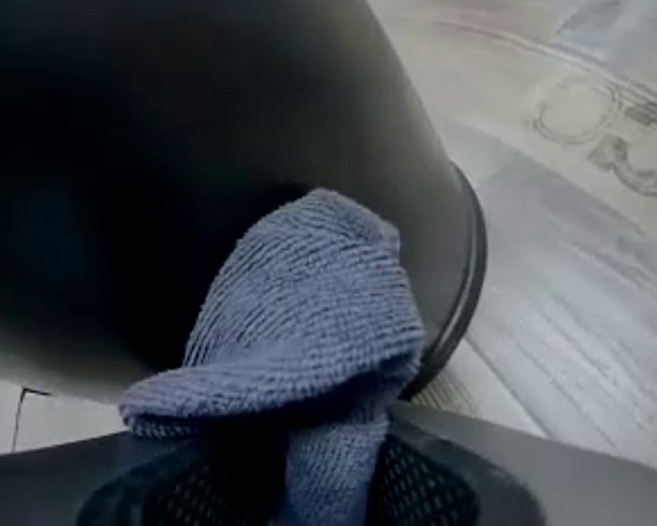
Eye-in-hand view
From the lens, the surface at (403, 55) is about 0.287 m away.
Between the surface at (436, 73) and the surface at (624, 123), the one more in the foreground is the surface at (624, 123).
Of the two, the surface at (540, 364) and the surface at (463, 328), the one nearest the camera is the surface at (540, 364).
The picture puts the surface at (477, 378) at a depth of 0.160 m.
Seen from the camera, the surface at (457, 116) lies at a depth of 0.226 m.
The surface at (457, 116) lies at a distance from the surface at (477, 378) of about 0.177 m.
